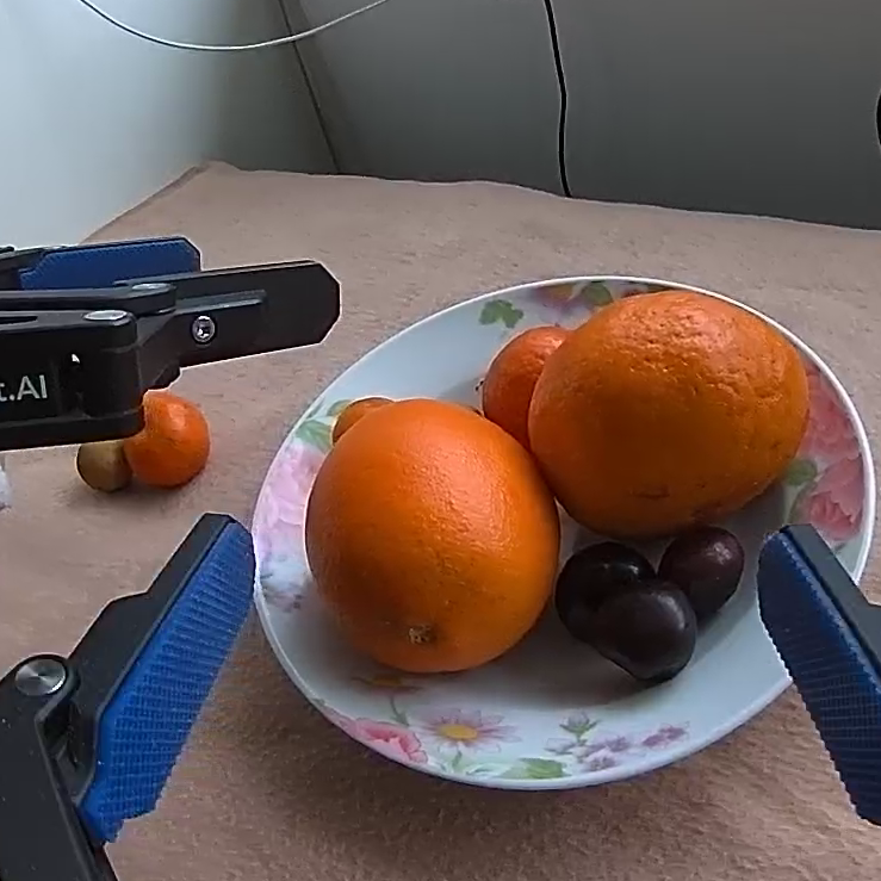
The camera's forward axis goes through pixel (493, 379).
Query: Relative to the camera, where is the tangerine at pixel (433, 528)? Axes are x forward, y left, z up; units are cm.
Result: 15.4, 1.5, -4.2
